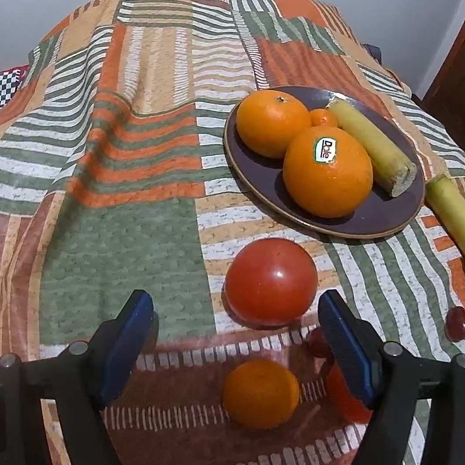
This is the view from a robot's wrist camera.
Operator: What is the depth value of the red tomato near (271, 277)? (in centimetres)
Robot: About 12.6 centimetres
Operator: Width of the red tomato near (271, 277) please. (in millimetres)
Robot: About 47 millimetres
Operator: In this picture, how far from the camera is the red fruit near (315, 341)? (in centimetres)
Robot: About 13.7 centimetres
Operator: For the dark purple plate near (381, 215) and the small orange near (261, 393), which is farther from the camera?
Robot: The dark purple plate
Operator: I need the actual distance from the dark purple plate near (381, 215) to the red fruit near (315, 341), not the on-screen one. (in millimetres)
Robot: About 119 millimetres
